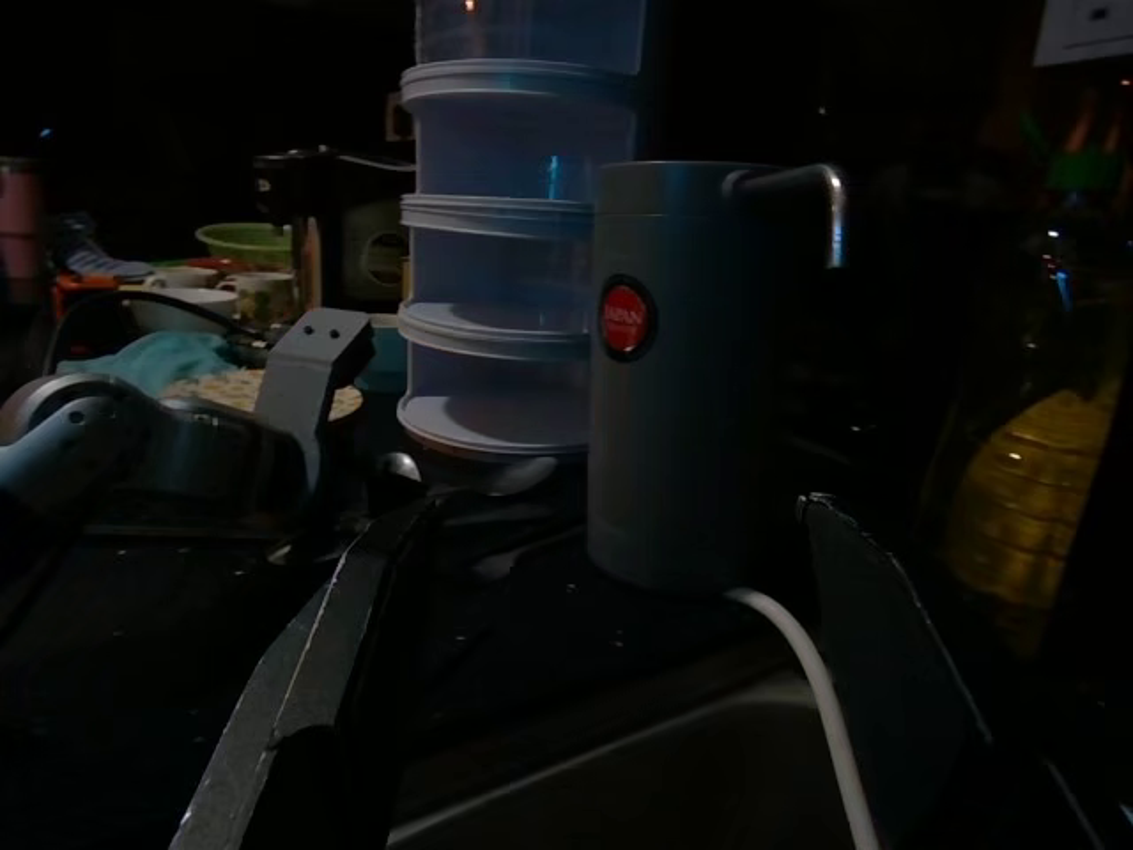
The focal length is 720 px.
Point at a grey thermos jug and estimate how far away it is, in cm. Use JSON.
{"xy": [698, 239], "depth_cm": 36.2}
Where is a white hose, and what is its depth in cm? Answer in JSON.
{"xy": [762, 602], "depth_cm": 40.7}
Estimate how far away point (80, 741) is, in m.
0.28
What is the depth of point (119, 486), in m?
0.30
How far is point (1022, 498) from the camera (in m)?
0.38
